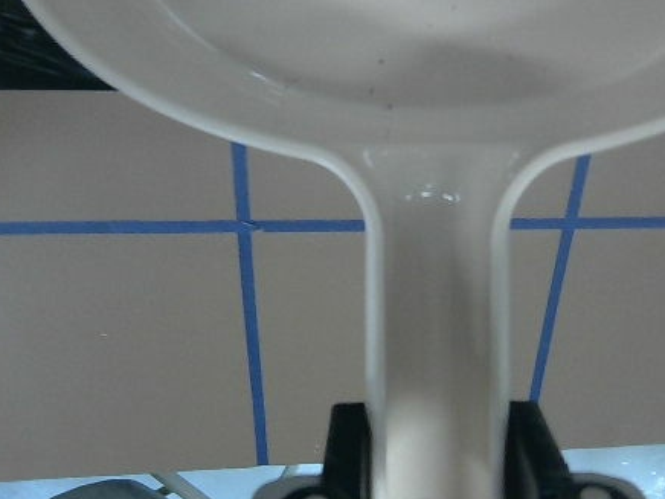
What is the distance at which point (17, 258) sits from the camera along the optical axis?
1.630 feet

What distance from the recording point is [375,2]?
0.21 m

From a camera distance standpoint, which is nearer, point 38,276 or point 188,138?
point 188,138

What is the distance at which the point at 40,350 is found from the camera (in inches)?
21.14

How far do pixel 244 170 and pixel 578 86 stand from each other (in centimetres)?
30.1

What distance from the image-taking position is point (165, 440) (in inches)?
23.29

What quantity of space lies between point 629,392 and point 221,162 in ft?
1.30

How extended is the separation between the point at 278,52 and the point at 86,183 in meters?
0.30

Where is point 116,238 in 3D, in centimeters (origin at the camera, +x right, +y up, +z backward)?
(-14.5, 0.7, -49.4)

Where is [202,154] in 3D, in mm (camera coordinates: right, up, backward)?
(-83, 60, -467)

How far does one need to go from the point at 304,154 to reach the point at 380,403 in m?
0.06

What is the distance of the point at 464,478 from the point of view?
5.80 inches

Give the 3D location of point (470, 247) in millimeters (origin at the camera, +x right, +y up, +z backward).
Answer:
(30, 0, -153)

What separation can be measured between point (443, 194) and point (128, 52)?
84 mm

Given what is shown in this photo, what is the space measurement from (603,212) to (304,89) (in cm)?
36.2

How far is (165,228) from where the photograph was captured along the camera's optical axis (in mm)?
493

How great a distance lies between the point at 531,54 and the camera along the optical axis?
0.20m

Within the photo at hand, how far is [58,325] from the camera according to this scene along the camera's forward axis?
52.7cm

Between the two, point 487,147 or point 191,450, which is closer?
point 487,147

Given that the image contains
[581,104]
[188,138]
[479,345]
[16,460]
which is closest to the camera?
[479,345]

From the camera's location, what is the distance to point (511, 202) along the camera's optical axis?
153 mm

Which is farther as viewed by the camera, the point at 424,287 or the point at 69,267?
the point at 69,267

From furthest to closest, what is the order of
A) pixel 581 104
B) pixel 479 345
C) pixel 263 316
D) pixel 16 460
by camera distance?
pixel 16 460
pixel 263 316
pixel 581 104
pixel 479 345
